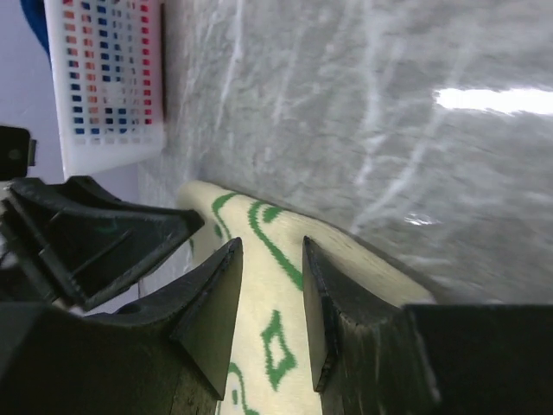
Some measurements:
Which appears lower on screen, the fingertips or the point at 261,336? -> the point at 261,336
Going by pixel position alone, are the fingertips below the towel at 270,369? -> no
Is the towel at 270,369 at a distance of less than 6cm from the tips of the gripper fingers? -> no
